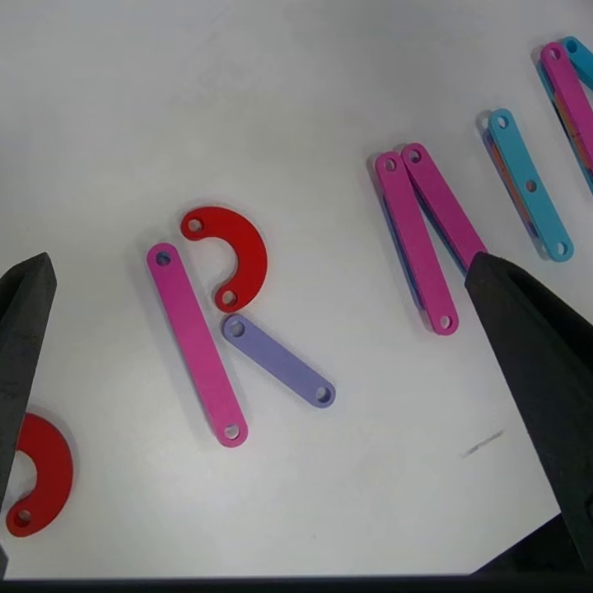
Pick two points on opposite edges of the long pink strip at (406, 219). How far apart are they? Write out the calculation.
Physical span ≈ 12.9 cm
Edges: (384, 153), (447, 334)
Span in pixels = sqrt((447 - 384)^2 + (334 - 153)^2) = 192 px
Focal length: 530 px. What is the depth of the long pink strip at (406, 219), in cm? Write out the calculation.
Depth = focal length * physical span / span in pixels = 530 * 12.9 / 192 = 35.6 cm
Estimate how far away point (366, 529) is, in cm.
34.9
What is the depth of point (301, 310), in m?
0.350
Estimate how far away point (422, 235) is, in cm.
35.7
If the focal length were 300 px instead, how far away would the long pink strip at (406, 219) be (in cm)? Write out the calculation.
Depth = focal length * physical span / span in pixels = 300 * 12.9 / 192 = 20.2 cm
